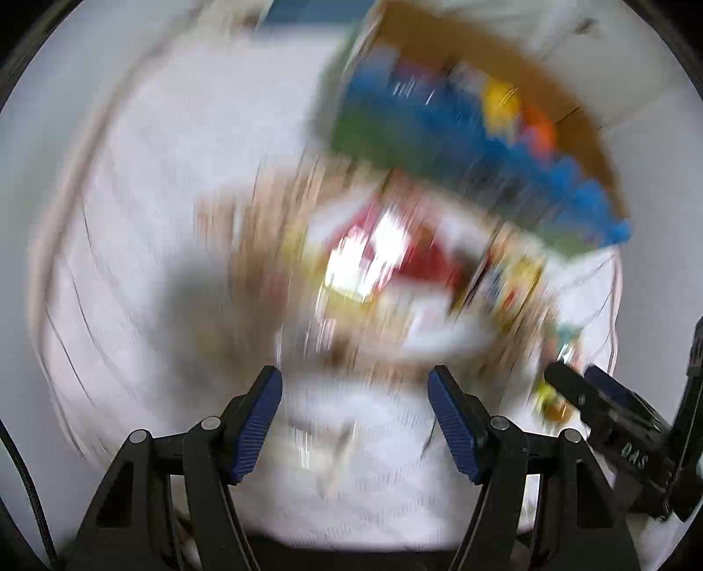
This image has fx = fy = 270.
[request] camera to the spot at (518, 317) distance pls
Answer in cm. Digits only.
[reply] 24.7
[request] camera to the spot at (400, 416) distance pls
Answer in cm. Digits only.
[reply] 23.0
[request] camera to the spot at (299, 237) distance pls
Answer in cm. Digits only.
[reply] 20.3
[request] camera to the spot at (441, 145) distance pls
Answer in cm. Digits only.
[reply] 14.6
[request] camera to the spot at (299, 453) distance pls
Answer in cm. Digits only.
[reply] 21.4
